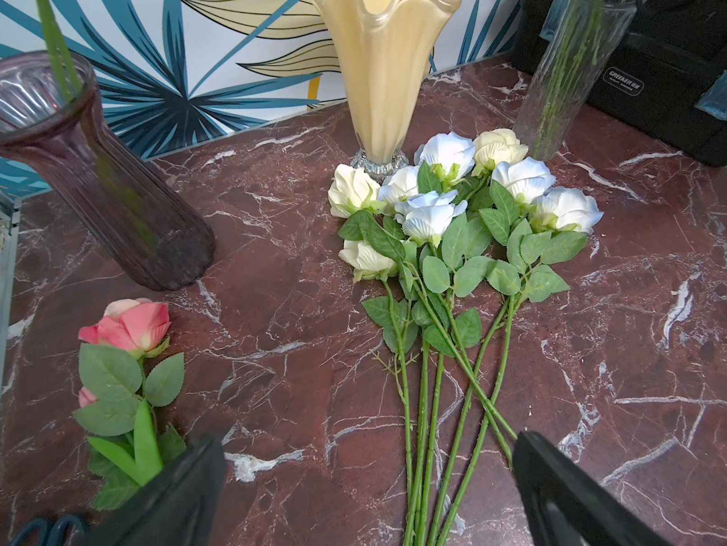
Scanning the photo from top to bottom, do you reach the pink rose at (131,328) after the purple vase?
yes

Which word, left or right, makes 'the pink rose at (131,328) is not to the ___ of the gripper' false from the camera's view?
left

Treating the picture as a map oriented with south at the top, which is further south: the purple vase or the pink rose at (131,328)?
the purple vase

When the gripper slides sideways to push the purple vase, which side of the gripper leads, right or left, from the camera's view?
left

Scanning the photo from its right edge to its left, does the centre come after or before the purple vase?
before

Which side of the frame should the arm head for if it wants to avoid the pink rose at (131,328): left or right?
right

